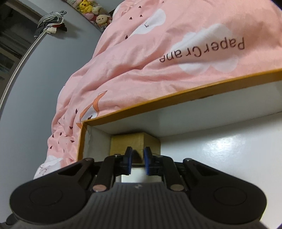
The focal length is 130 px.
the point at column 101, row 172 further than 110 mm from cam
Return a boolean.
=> false
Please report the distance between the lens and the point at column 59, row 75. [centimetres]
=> about 108.4 cm
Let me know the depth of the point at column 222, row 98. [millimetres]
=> about 98 mm
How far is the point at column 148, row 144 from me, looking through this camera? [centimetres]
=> about 17.7 cm
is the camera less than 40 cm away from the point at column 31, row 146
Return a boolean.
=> false
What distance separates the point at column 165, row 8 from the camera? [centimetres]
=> about 25.7 cm
